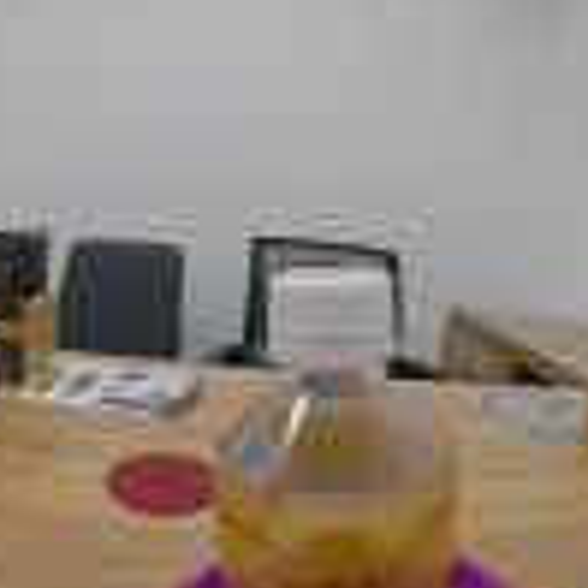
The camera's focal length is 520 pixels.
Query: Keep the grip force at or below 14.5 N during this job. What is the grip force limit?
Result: The grip force limit is 14.5 N.
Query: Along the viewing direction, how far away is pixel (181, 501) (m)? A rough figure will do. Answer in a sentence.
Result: Seen from the camera, pixel (181, 501) lies at a depth of 0.3 m.
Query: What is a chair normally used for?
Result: A chair is normally used for sitting on.
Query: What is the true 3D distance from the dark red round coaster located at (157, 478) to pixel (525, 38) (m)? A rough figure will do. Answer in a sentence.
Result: The distance separating the dark red round coaster located at (157, 478) and pixel (525, 38) is roughly 2.0 m.
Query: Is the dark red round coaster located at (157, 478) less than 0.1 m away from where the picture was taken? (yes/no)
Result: No
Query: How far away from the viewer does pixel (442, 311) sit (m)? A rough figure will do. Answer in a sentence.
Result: The picture puts pixel (442, 311) at a depth of 1.8 m.
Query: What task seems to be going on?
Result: A bottle of yellow-orange drink seems to be being gripped or moved at a table.
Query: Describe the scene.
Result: A clear bottle with a white cap and a yellow-orange drink is close to the camera, in front of a wooden table. A dark red disc and a printed sheet lie on the table. Dark chairs and a plain pale wall are behind it.
